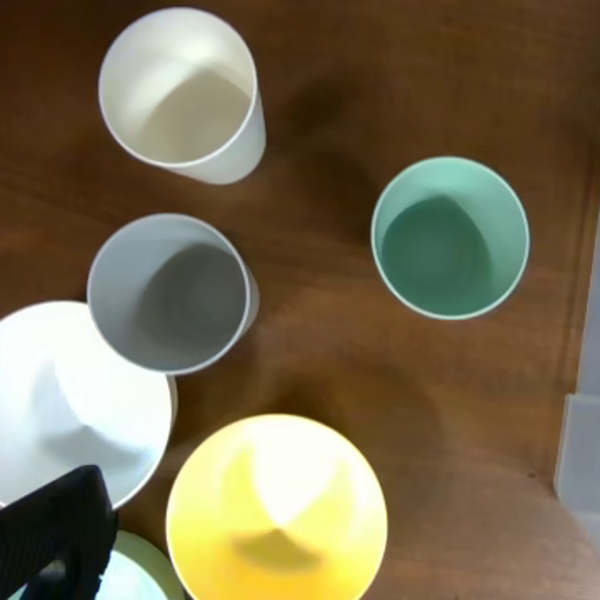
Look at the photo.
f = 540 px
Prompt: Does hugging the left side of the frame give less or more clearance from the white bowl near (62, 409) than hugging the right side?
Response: Less

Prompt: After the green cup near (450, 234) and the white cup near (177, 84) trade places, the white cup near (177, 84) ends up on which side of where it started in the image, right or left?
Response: Right

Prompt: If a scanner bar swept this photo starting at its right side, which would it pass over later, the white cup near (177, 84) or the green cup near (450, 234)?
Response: The white cup

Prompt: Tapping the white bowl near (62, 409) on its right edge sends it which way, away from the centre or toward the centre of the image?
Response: Away from the centre

